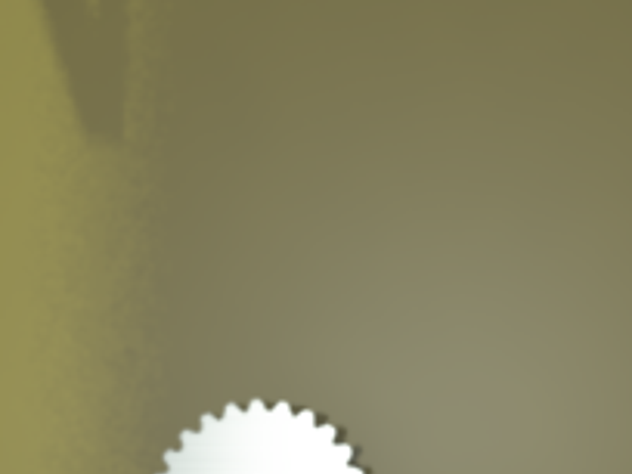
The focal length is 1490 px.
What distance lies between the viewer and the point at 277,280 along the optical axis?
0.21m

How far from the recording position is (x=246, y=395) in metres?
0.21

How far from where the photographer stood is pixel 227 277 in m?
0.21

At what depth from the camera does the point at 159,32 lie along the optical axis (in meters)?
0.21

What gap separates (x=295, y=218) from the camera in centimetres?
20.8
